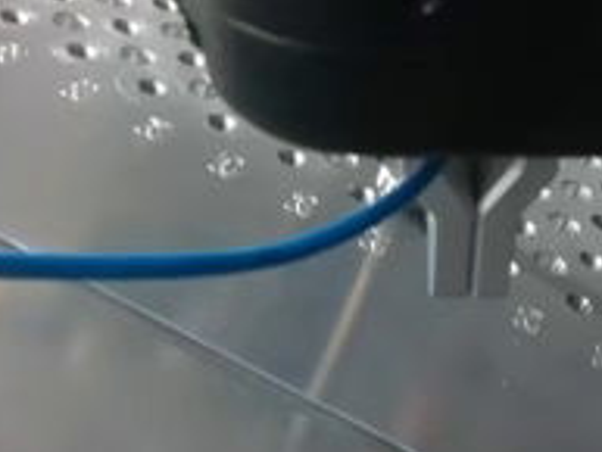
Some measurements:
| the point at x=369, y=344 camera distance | 7.7 inches. |
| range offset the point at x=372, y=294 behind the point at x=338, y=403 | 1.1 inches. |
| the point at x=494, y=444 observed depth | 7.2 inches. |
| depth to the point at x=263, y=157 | 9.2 inches. |
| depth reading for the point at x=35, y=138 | 8.5 inches. |
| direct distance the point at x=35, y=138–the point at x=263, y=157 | 2.1 inches. |
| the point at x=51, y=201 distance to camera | 8.0 inches. |
